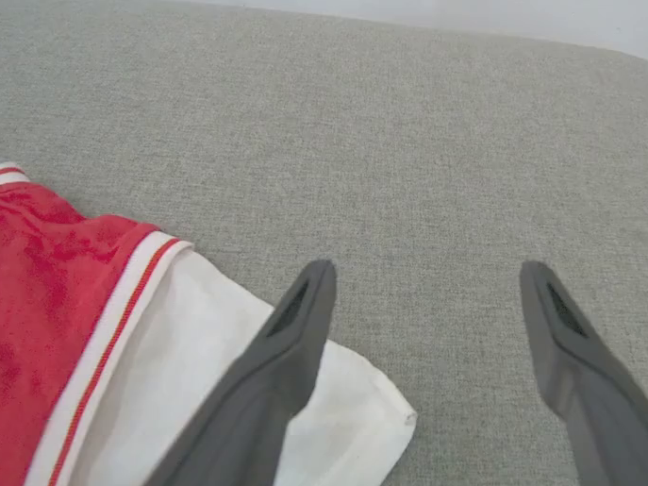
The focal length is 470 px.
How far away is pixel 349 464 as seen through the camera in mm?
177

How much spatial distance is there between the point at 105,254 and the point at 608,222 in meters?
0.252

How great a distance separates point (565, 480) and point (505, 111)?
0.747 feet

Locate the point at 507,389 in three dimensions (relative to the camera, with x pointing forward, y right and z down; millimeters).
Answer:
(189, 76, 62)

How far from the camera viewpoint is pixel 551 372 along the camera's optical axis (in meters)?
0.079

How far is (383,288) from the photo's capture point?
21.7 centimetres

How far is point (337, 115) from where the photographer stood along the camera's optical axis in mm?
292

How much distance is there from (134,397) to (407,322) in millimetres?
109

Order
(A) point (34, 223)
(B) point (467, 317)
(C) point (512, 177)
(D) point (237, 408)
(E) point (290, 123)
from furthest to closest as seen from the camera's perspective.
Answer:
(E) point (290, 123) > (C) point (512, 177) > (A) point (34, 223) > (B) point (467, 317) > (D) point (237, 408)

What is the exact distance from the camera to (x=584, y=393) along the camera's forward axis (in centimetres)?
6.9

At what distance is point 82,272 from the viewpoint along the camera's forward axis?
8.65 inches

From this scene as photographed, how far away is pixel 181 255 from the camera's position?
0.225 meters

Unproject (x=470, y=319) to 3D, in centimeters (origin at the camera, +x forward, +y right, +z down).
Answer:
(20.6, 6.5, 3.5)

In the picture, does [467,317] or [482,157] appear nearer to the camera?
[467,317]

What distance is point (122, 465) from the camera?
0.183 meters

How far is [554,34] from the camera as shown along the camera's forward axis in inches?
19.78

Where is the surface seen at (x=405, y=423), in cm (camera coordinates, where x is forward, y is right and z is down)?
(18.2, 3.1, 7.0)

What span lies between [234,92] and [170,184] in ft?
0.272

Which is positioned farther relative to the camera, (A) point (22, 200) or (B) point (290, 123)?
(B) point (290, 123)

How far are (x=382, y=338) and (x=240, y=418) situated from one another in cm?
13.5

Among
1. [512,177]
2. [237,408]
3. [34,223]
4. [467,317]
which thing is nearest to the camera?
[237,408]

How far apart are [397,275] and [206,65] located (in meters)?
0.201

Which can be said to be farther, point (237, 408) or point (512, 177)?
point (512, 177)
